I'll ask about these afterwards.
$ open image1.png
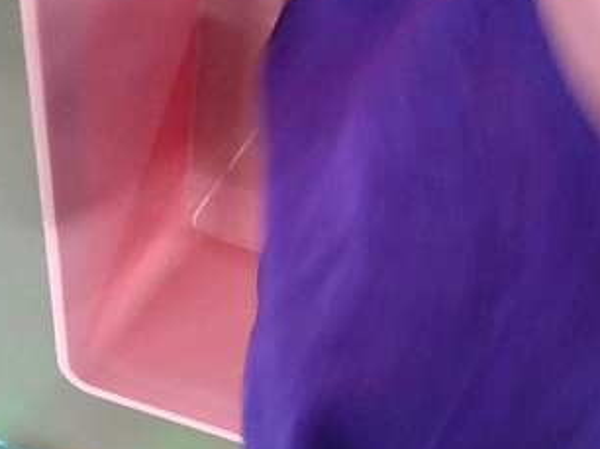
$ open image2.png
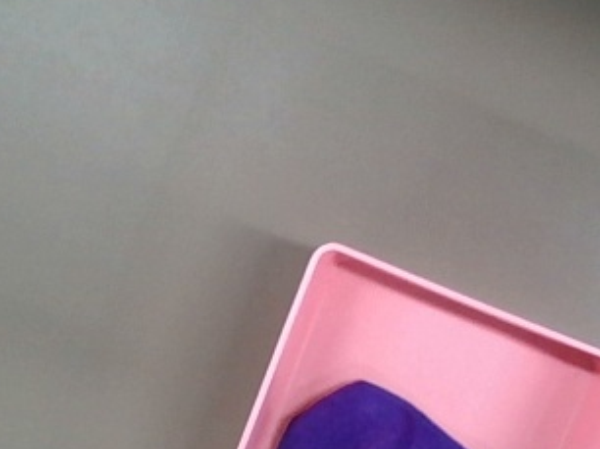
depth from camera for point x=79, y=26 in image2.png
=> 61.6 cm
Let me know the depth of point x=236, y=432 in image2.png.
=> 60.1 cm
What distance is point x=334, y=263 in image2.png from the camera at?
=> 58.5 cm
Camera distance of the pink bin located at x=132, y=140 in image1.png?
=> 29.3 cm
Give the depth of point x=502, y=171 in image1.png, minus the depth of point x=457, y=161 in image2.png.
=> -33.7 cm
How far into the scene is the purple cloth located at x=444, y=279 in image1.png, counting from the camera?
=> 22.9 cm
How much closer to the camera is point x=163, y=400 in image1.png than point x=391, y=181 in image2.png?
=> 27.2 cm
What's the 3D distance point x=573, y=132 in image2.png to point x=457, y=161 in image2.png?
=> 9.1 cm
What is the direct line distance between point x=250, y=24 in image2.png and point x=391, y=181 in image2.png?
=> 15.8 cm
